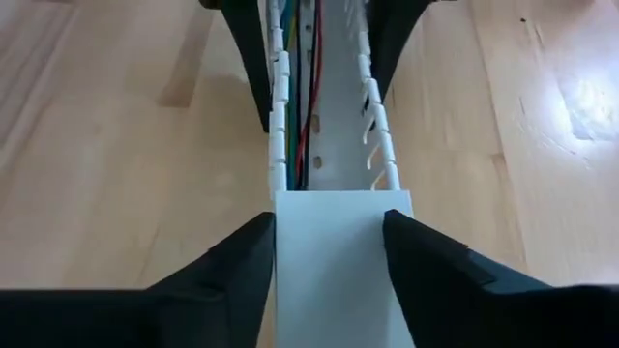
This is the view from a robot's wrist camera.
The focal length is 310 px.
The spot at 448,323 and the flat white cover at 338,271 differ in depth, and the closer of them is the spot at 448,323.
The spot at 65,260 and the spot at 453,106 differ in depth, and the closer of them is the spot at 65,260.
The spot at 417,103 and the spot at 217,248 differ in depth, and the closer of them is the spot at 217,248.
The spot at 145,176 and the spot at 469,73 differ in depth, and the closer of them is the spot at 145,176.
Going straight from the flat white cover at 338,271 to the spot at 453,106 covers 12.6 centimeters.
